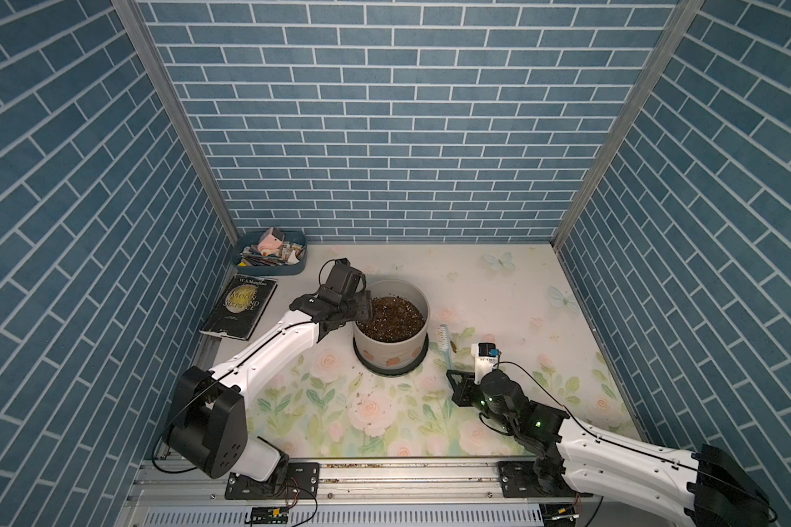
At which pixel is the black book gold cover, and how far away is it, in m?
(238, 312), 1.019 m
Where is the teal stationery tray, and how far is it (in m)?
(257, 254), 1.150 m
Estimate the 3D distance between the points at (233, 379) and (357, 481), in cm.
47.8
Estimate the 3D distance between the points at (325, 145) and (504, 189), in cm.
58.5
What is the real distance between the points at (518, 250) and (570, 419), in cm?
73.7
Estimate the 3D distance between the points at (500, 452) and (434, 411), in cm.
17.7
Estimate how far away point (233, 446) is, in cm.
44.6
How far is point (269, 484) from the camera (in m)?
0.641
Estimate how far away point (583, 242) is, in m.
1.127
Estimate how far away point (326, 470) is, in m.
0.775
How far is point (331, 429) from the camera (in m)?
0.828
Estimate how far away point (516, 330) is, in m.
1.005
